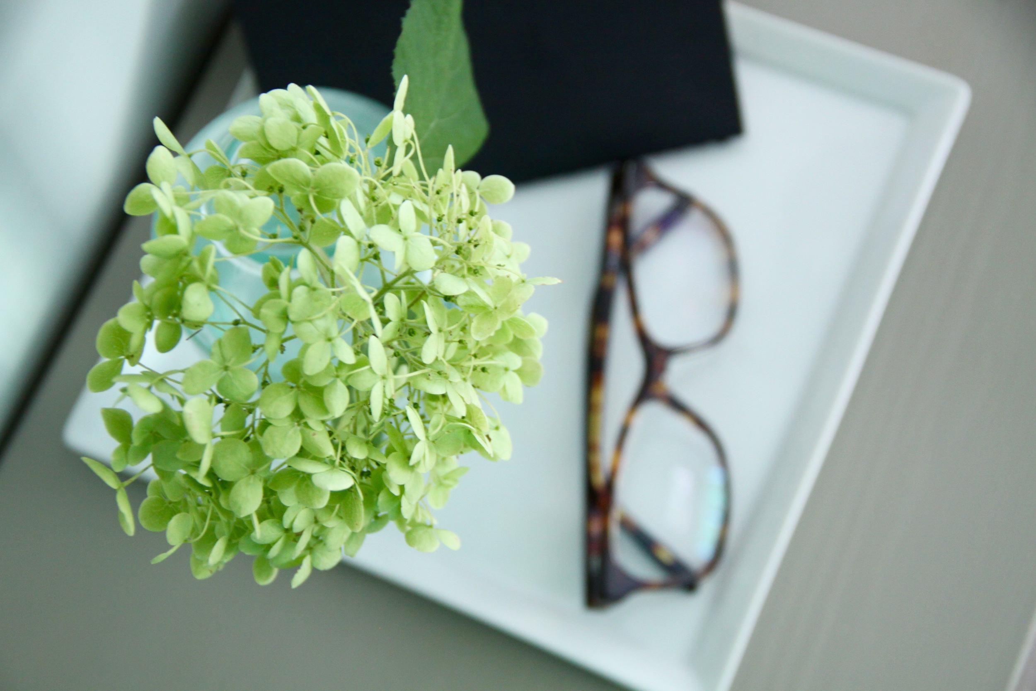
In real life, the tortoiseshell eyeglass frame at <651, 387> is about 151 mm long.
Taking its longest dimension, the eyeglasses at <655, 428> measures about 145 mm.
The blue glass vase at <252, 264> lies at a distance from the tortoiseshell eyeglass frame at <651, 387> of about 154 mm.
Of the blue glass vase at <252, 264> and the eyeglasses at <655, 428>, the camera is farther from the eyeglasses.
Along the camera's viewing axis, the tortoiseshell eyeglass frame at <651, 387> is 309 mm out.
